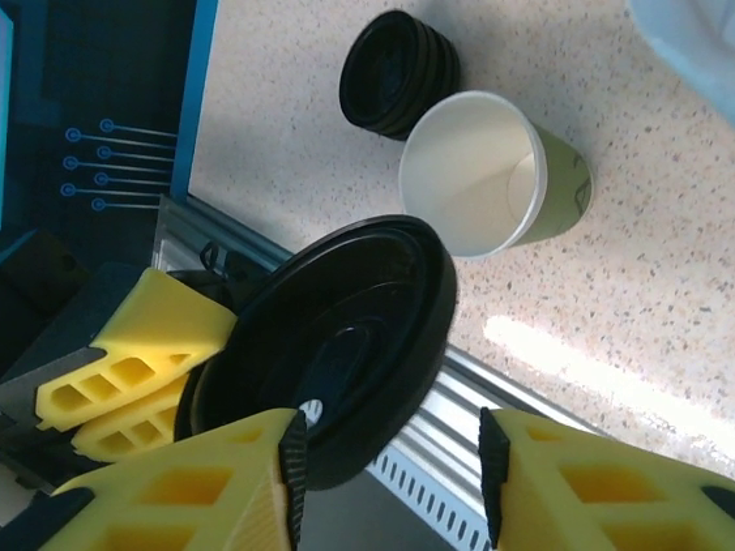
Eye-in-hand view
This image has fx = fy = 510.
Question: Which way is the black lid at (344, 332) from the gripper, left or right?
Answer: left

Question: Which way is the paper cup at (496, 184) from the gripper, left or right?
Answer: right

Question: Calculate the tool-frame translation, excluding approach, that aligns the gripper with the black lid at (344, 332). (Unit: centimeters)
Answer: left 1.4 cm / down 2.1 cm

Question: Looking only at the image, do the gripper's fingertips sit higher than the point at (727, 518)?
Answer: yes

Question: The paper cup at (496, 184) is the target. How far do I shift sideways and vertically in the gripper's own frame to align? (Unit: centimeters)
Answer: right 7.6 cm / down 5.0 cm

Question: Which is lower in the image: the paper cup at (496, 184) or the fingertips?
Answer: the fingertips

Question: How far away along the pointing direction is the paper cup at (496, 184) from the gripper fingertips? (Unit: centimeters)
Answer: ~27.3 cm

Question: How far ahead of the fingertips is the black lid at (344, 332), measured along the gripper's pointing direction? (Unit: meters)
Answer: ~0.060 m

